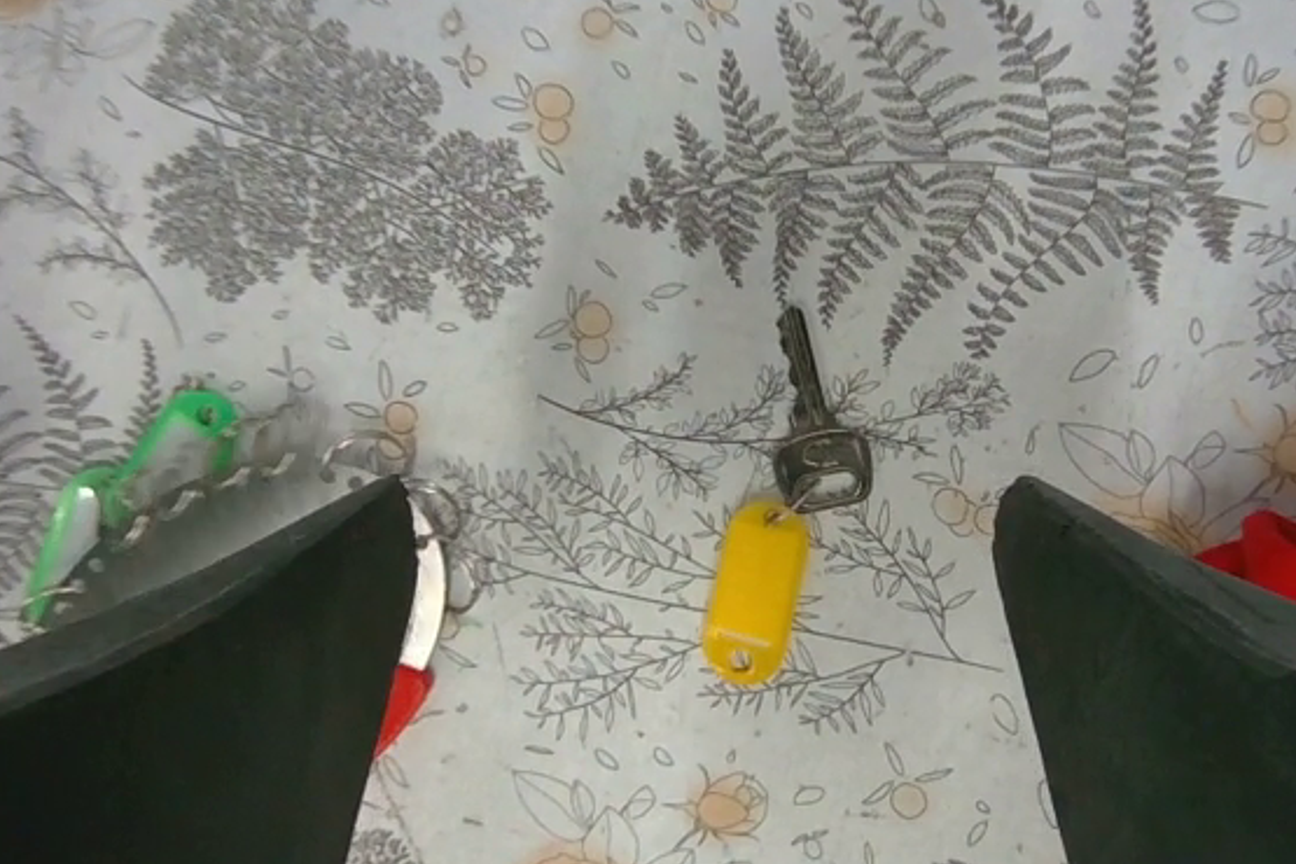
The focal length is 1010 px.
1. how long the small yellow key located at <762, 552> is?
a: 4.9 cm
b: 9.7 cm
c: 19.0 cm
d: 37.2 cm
a
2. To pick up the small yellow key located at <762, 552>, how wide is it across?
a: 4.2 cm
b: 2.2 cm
b
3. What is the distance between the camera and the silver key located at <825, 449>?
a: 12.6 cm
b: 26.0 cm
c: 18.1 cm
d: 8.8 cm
b
